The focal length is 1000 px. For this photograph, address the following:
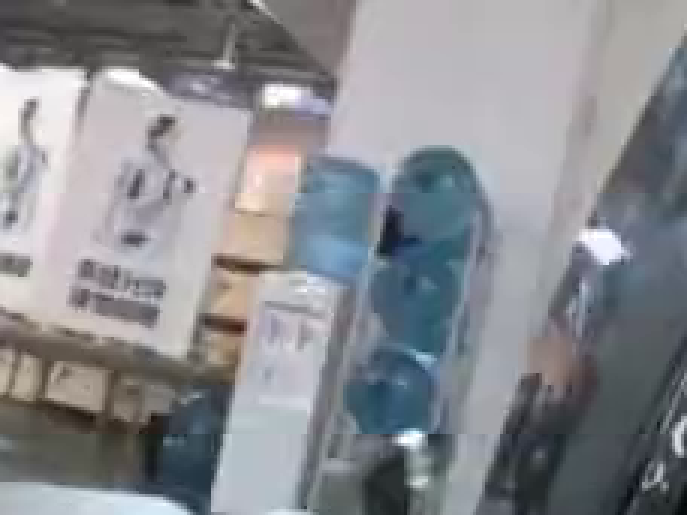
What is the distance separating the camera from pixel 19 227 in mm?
2236

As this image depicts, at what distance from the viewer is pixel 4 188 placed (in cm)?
225.6

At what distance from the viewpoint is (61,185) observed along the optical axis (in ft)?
7.359

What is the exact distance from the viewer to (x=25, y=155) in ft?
7.421

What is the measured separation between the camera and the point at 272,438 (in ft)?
6.913

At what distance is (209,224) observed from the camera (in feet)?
7.322

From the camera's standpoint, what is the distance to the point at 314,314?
2162mm
